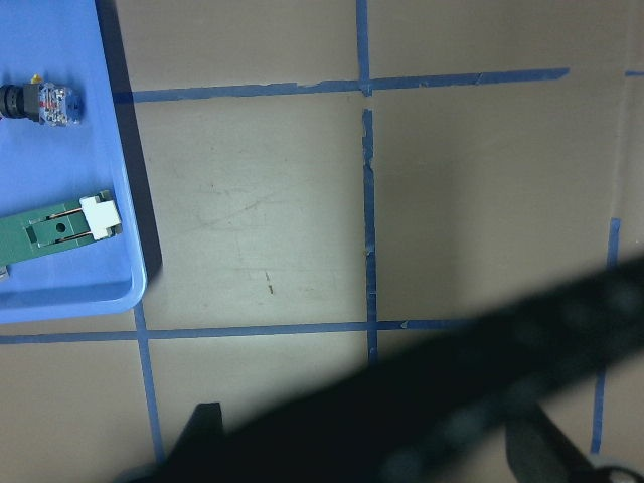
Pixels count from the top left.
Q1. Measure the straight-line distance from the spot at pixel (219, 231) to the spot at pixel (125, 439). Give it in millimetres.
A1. 267 mm

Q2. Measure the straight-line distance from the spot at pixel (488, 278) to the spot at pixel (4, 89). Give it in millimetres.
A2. 486 mm

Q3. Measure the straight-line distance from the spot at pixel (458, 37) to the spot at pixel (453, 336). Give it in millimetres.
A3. 292 mm

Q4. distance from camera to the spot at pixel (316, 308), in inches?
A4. 19.0 in

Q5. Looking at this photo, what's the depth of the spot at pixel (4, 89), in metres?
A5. 0.411 m

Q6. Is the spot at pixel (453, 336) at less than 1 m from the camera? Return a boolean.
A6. true

